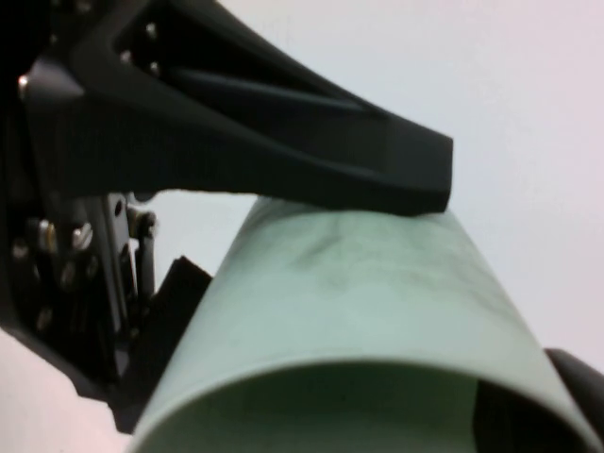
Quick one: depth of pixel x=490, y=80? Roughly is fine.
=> Approximately 46 cm.
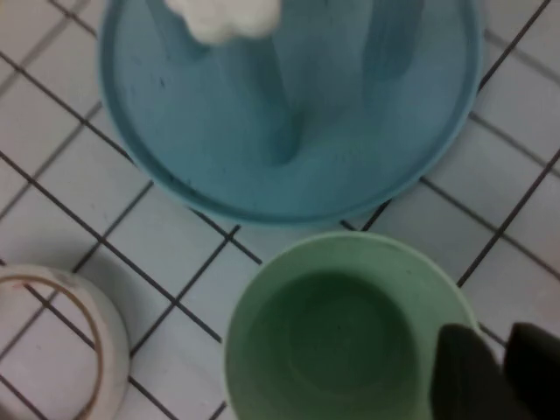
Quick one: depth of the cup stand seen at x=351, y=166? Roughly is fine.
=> Approximately 26 cm.
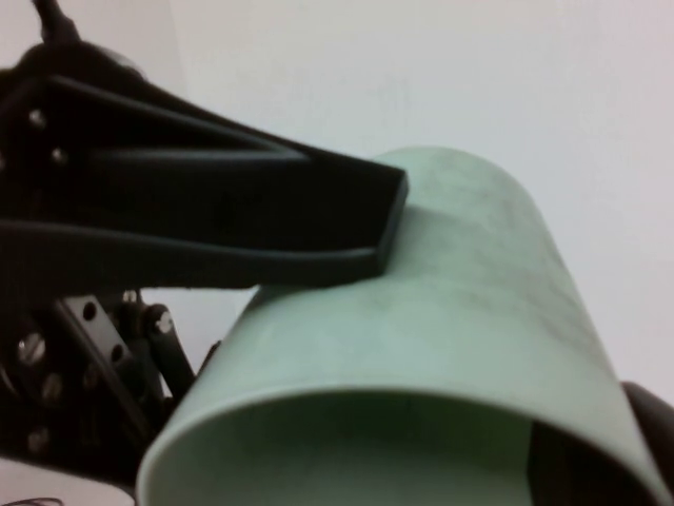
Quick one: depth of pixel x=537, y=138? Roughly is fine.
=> Approximately 50 cm.
